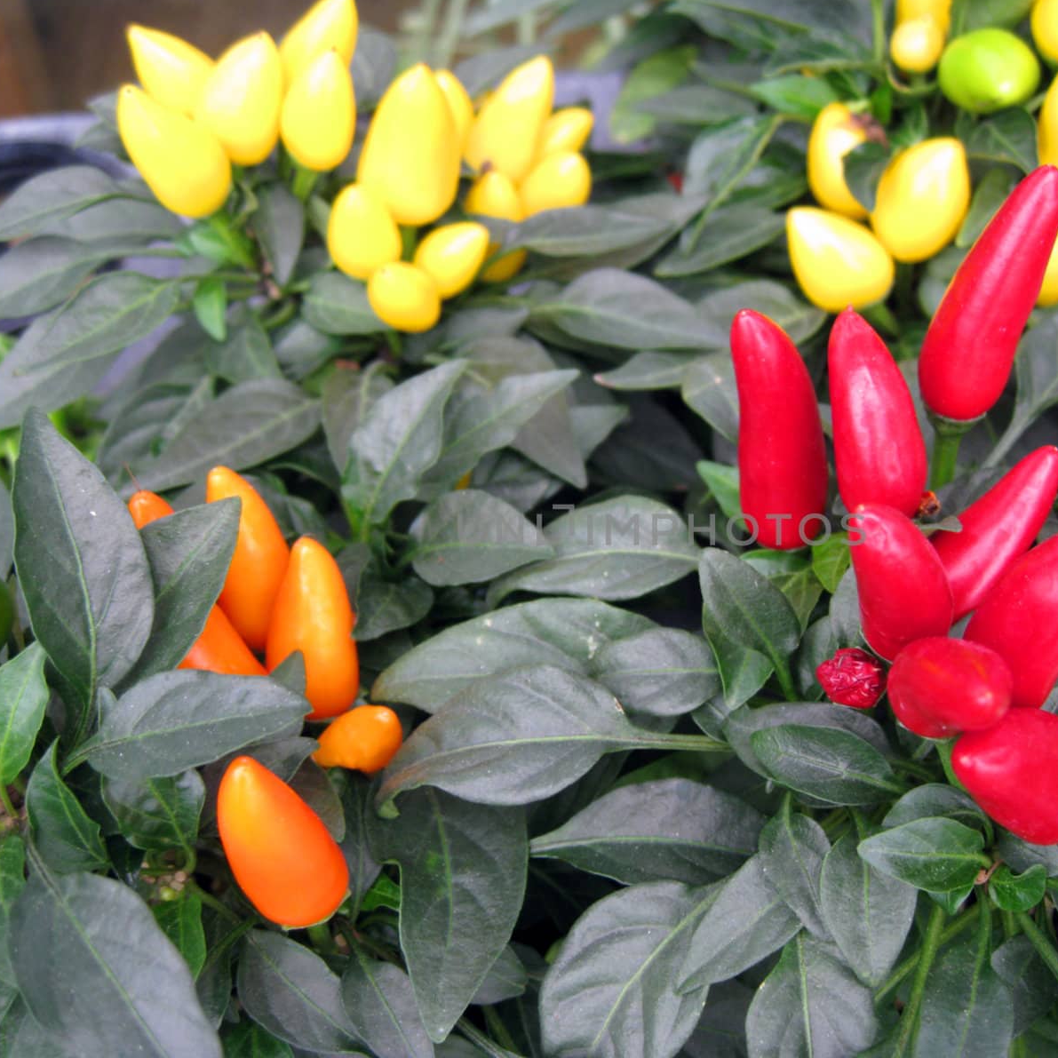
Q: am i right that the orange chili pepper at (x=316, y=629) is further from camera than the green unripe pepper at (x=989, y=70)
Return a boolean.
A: False
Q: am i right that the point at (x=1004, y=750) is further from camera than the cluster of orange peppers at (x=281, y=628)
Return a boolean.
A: False
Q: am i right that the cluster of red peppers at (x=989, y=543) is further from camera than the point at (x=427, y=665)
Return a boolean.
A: False
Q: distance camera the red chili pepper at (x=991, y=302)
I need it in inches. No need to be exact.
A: Roughly 11in.
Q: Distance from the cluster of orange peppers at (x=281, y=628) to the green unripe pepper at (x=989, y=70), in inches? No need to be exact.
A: Roughly 7in.
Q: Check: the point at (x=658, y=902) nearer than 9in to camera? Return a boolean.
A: False
